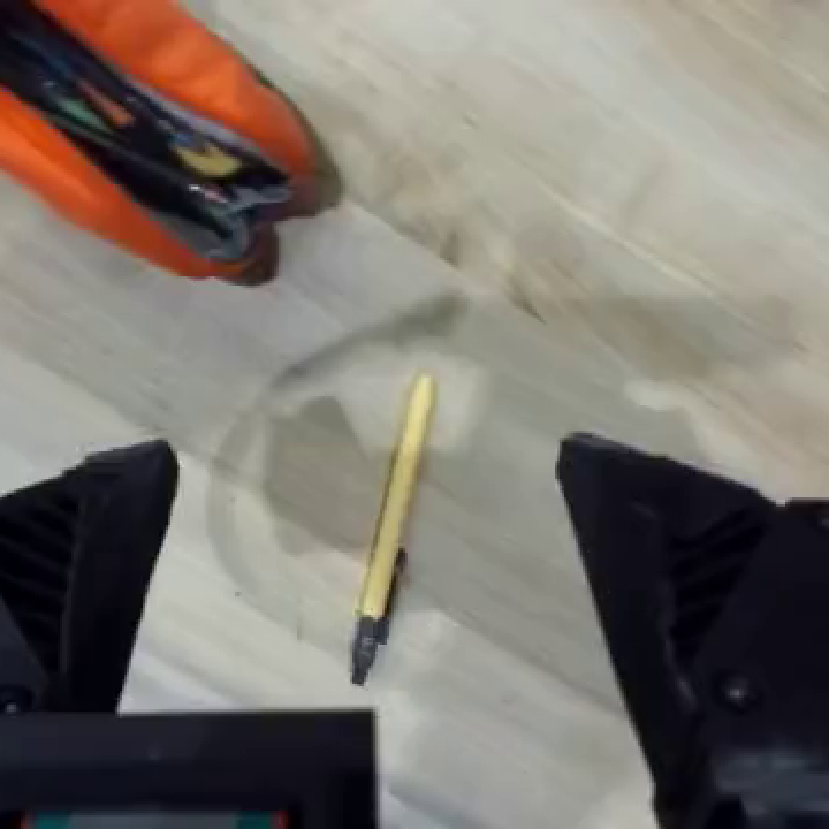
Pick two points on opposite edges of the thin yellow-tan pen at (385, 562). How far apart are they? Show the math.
True size ≈ 14.6 cm
Edges: (357, 683), (429, 376)
Size in pixels = √((429 - 357)² + (683 - 376)²) = 315 px
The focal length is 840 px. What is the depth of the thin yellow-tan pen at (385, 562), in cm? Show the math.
Depth = focal length · true size / size in pixels = 840 · 14.6 / 315 = 38.9 cm
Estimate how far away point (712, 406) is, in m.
0.38
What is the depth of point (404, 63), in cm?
36.8
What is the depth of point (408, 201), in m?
0.37
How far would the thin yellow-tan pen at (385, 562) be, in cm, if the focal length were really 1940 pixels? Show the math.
Depth = focal length · true size / size in pixels = 1940 · 14.6 / 315 = 89.9 cm
